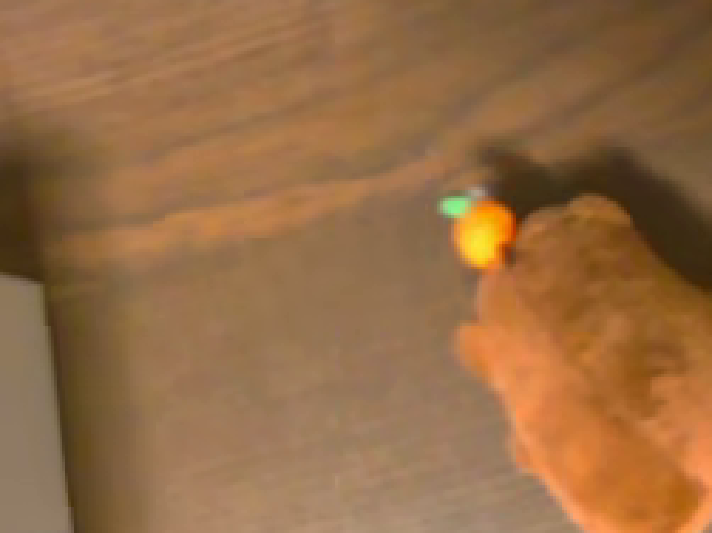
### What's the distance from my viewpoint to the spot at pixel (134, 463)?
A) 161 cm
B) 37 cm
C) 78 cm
B)

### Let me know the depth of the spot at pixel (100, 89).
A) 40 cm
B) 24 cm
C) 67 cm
A)

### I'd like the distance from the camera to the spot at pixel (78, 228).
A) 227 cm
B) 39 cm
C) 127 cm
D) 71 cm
B)

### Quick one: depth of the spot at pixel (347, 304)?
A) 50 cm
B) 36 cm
B)

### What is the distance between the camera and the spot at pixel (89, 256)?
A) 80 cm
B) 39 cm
B)

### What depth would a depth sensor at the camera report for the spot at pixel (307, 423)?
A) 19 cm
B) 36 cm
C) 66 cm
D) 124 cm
B)

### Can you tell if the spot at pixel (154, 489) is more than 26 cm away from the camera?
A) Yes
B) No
A)

